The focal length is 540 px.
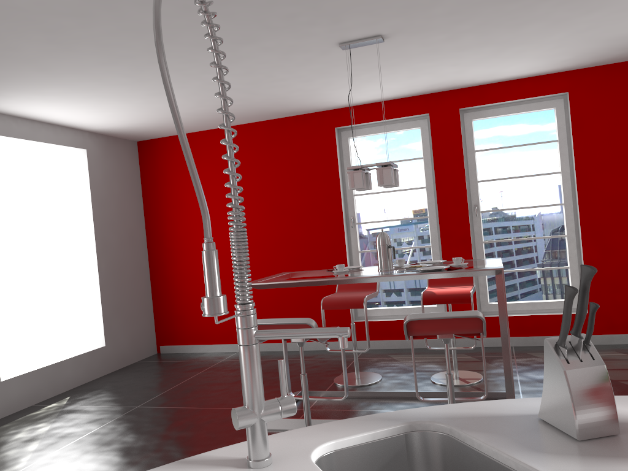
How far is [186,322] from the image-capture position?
21.4 feet

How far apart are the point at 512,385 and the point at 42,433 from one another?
335 cm

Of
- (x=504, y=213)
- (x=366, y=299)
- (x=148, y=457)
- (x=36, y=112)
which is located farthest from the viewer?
(x=504, y=213)

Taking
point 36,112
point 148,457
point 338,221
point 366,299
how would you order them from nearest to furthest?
point 148,457, point 366,299, point 36,112, point 338,221

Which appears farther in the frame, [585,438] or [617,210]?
[617,210]

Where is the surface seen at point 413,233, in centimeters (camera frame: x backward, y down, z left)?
(-576, -2, -106)

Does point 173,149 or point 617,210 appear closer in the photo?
point 617,210

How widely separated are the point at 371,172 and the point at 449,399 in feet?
11.0

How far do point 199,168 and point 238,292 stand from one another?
555cm

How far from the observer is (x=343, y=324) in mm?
5910

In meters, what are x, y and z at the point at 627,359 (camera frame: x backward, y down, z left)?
(-4.55, 1.04, -2.63)

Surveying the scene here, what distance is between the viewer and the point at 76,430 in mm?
4041

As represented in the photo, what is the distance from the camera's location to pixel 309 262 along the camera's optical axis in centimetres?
600

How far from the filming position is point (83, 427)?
13.5 ft

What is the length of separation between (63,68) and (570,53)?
157 inches

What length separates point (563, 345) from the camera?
106 cm

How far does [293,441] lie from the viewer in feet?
3.77

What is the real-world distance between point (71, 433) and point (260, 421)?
3.56 m

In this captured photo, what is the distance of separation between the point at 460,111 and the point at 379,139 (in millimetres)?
874

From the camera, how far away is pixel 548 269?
5.36 metres

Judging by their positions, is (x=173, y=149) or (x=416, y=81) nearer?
(x=416, y=81)

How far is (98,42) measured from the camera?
336cm

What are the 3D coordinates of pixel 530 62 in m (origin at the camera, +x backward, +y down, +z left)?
(-4.72, -1.50, -1.88)
